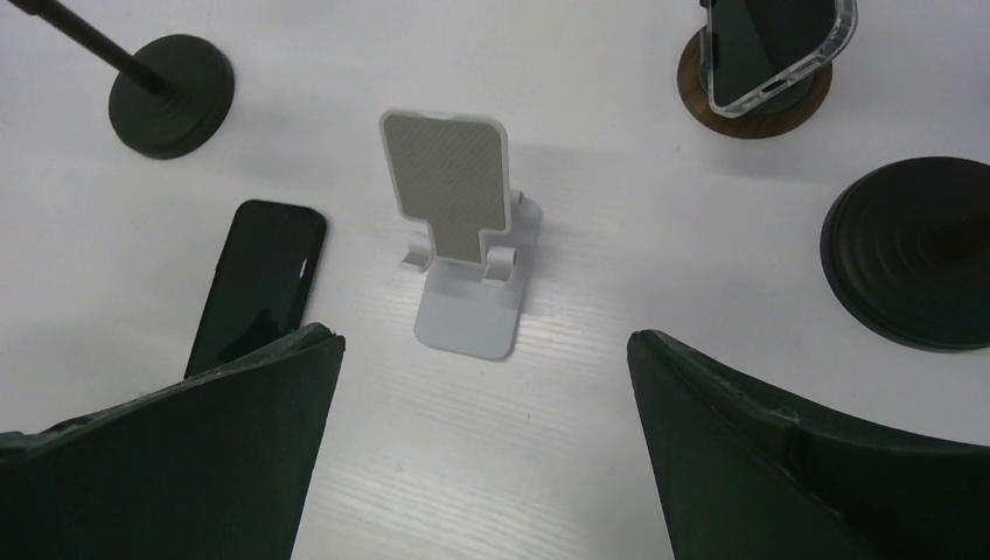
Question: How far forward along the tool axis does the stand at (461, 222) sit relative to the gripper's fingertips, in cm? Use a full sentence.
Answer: Along where the gripper points, the separation between its tips and the stand at (461, 222) is 11.7 cm.

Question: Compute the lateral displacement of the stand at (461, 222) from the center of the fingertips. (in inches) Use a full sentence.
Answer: To be in line with the stand at (461, 222), the fingertips should slide 0.5 in to the left.

